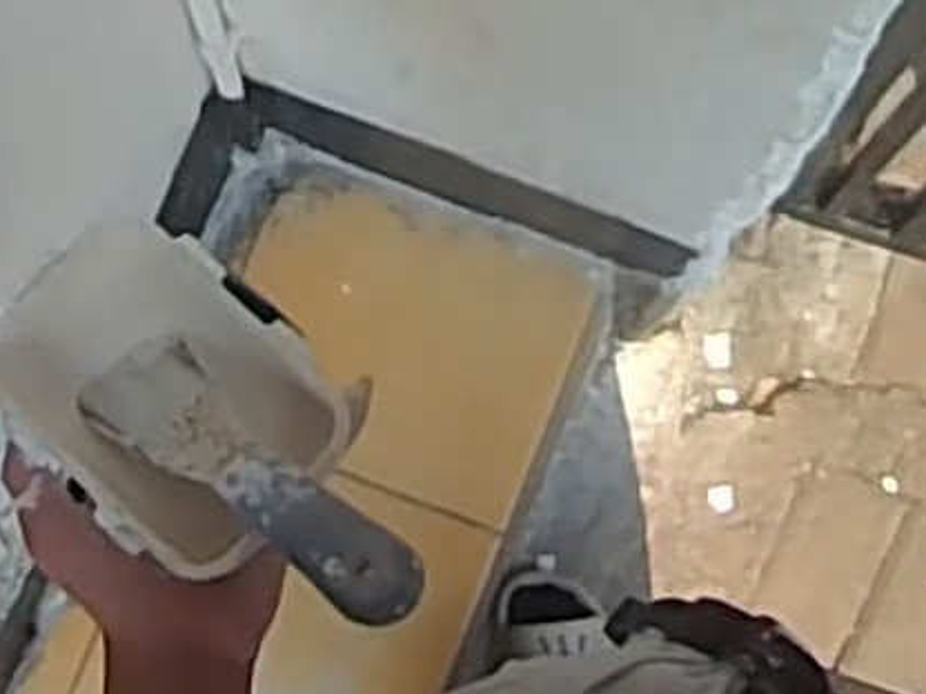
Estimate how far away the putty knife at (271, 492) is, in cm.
60.4
